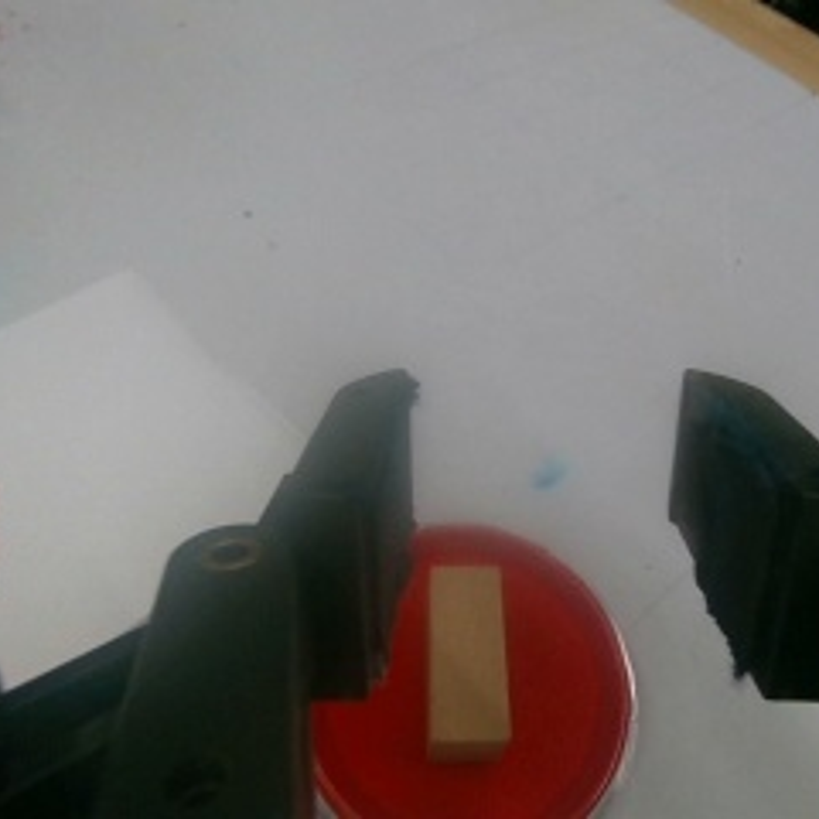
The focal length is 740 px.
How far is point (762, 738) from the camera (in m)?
0.182
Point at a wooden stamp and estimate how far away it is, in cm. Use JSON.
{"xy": [462, 667], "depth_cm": 14.5}
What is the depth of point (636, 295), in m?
0.267
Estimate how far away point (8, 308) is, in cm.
22.5
